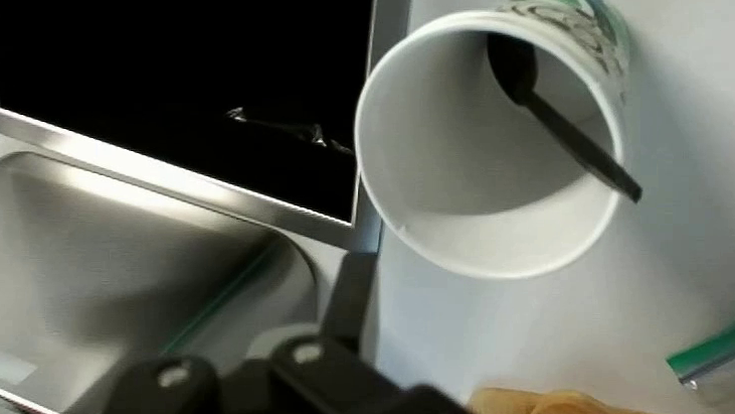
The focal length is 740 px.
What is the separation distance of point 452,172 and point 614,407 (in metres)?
0.194

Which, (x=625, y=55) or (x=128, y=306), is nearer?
(x=625, y=55)

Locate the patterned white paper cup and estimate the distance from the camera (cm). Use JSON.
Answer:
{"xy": [426, 149], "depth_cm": 27.6}

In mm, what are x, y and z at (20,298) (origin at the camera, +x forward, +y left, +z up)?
(388, 172, -46)

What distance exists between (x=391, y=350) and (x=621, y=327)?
0.147 meters

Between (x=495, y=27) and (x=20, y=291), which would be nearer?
(x=495, y=27)

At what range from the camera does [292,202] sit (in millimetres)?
442

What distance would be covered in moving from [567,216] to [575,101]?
8.6cm

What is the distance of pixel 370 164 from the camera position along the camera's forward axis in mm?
251

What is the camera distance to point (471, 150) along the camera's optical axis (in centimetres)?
29.9

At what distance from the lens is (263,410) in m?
0.113

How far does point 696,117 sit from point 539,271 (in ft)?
0.428

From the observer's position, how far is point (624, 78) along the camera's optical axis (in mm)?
270

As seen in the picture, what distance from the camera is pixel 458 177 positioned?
28.4 centimetres

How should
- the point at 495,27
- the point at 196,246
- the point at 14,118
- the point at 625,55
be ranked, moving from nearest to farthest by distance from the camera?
the point at 495,27 < the point at 625,55 < the point at 196,246 < the point at 14,118

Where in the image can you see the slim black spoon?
(568, 133)

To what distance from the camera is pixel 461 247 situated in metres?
0.259

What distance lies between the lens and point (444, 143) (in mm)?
287

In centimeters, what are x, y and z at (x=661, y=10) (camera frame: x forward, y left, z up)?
(30.2, -12.4, 8.3)
